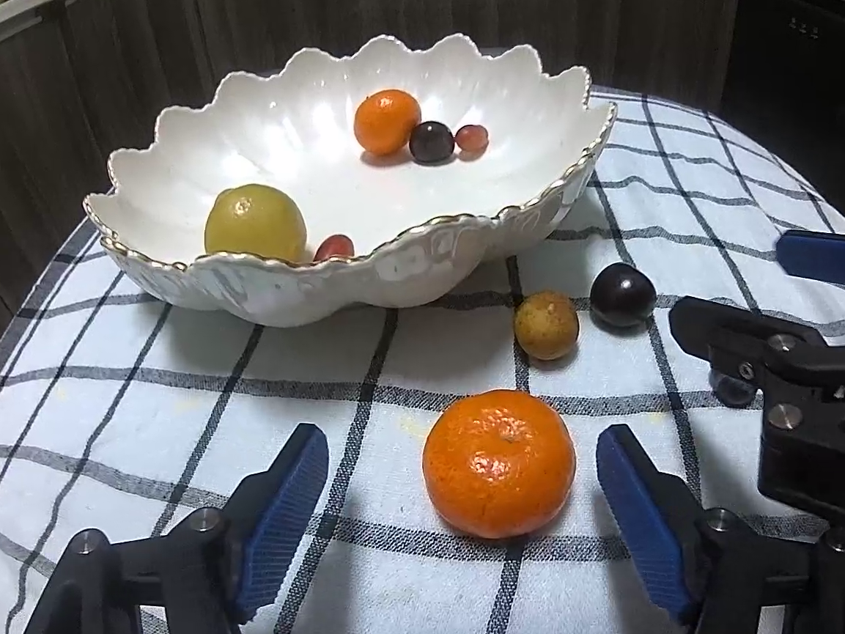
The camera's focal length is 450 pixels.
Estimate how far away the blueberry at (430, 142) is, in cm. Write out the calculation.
Real size ≈ 2.8 cm
Endpoints: (409, 142), (454, 142)
Size in pixels = 454 − 409 = 45 px
Depth = focal length × real size ÷ size in pixels = 450 × 2.8 ÷ 45 = 28.0 cm
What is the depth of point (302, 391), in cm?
17.0
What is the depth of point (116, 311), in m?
0.203
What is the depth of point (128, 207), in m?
0.187
